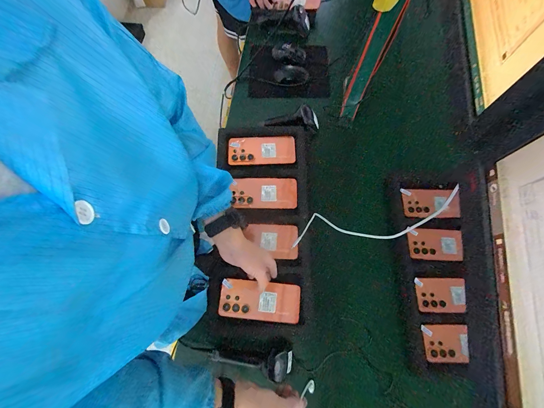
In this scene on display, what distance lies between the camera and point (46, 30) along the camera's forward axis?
0.178 m

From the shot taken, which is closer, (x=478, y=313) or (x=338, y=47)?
(x=478, y=313)

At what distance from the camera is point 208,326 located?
0.537 meters

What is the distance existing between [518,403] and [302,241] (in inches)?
15.80

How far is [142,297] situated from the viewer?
29.0cm

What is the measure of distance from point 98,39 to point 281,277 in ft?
1.552

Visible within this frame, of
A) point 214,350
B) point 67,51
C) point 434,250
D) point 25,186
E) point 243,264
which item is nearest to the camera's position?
point 25,186

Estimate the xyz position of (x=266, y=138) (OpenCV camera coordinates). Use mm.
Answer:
(-13, -168, 617)

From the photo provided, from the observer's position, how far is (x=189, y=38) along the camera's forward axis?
1.757 m

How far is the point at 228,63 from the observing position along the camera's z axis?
1382 mm

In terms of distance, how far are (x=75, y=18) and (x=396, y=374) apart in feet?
2.535

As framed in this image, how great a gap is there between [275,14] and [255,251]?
82.7 centimetres

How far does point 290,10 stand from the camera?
780 millimetres

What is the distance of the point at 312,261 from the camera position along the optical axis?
1.747ft

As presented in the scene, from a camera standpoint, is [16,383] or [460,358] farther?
[460,358]

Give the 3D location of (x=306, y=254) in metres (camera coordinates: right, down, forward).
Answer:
(0.076, 0.112, 0.534)

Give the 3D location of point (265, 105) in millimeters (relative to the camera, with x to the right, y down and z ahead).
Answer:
(-18, -282, 694)

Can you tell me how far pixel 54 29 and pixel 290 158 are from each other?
0.473 metres

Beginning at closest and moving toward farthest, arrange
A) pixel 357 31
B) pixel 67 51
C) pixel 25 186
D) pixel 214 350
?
pixel 25 186, pixel 67 51, pixel 214 350, pixel 357 31

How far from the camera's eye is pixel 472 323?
1.833ft

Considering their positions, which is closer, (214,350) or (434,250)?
(214,350)

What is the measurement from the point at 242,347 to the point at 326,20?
1.069 metres

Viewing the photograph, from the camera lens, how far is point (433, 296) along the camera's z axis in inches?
22.83
